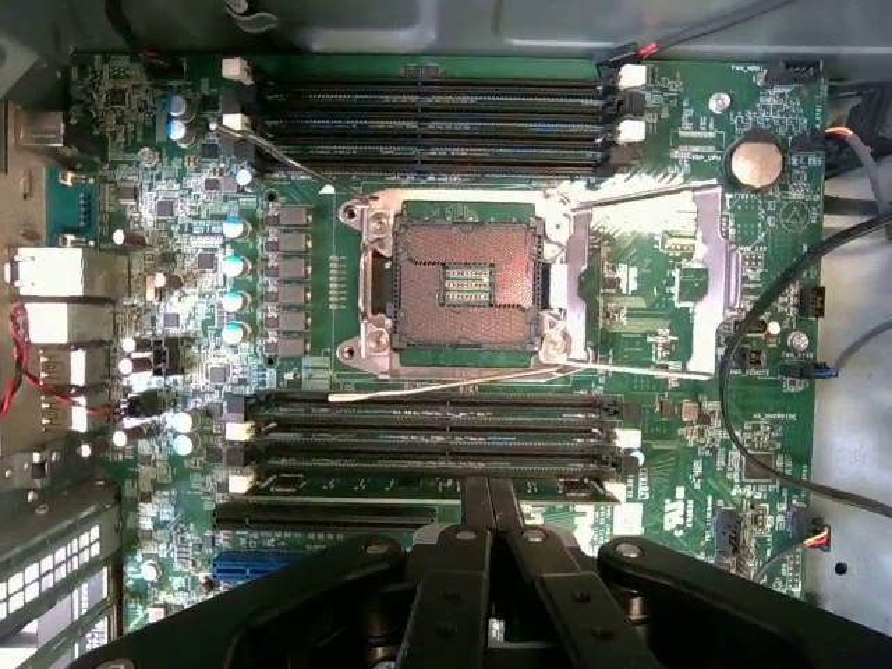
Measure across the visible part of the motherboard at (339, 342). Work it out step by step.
Actual span ≈ 23.3 cm
Endpoints: (33, 341), (722, 345)
Apparent span = √((722 − 33)² + (345 − 341)²) = 689 px
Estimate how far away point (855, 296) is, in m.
0.221
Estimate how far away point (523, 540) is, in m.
0.110
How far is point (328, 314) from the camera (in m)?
0.221
